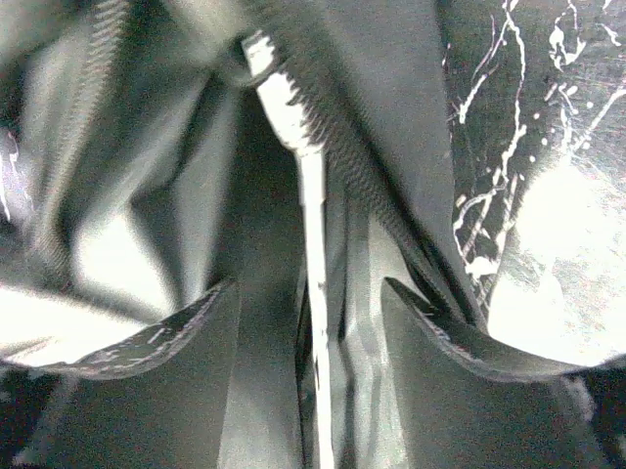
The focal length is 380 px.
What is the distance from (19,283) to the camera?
0.380ft

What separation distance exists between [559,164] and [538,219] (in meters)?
0.032

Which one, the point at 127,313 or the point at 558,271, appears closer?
the point at 127,313

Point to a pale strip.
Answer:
(311, 244)

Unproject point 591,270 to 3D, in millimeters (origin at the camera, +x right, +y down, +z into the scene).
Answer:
(155, 18, 214)

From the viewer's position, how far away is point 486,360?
0.236ft

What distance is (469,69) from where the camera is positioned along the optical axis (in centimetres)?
21.8

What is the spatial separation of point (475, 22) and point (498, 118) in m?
0.054

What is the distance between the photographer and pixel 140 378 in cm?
6.4

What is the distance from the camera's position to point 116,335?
0.398 feet

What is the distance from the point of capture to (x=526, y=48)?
205 mm

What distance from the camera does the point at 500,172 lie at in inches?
8.79

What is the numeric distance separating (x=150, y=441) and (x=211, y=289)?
63mm

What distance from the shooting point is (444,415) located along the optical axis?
0.079 meters

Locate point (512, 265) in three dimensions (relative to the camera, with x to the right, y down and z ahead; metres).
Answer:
(0.119, 0.016, 0.231)

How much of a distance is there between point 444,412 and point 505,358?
0.018 m

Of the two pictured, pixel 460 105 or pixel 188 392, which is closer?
pixel 188 392

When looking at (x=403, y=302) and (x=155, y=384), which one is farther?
(x=403, y=302)
